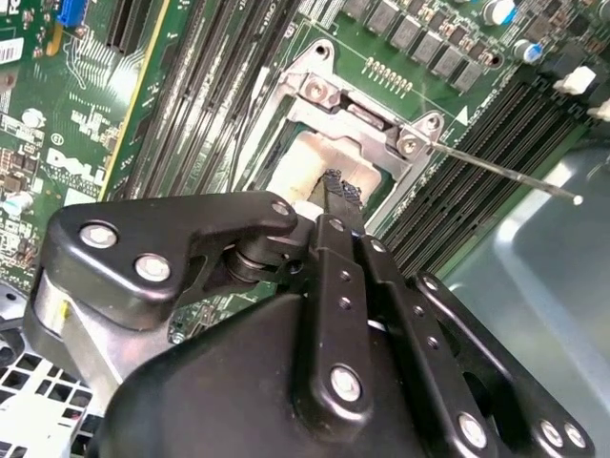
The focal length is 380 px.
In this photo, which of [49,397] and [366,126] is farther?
[49,397]

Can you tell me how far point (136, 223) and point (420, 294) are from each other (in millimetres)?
81

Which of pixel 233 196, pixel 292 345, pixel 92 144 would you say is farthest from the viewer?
pixel 92 144

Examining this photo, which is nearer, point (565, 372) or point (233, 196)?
point (233, 196)

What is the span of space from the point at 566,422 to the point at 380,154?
0.362 feet

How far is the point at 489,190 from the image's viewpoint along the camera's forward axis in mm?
177

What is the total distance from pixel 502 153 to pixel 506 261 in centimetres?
5.2

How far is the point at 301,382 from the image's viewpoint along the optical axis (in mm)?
63

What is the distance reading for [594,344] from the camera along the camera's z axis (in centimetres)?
13.1

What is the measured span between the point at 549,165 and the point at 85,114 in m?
0.207

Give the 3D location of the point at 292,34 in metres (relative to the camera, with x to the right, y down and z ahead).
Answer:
(-0.004, -0.073, 0.142)

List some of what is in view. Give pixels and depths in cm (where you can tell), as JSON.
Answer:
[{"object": "cpu", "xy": [305, 162], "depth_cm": 16.3}, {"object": "thin wire lever", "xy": [505, 172]}]

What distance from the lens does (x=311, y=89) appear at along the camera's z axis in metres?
0.149

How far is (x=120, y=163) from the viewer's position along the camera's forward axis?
14.4 centimetres

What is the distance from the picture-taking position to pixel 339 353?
0.221ft

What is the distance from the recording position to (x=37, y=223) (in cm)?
18.7

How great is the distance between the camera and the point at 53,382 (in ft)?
0.793

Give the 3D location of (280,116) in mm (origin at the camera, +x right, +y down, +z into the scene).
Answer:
(-9, -46, 157)
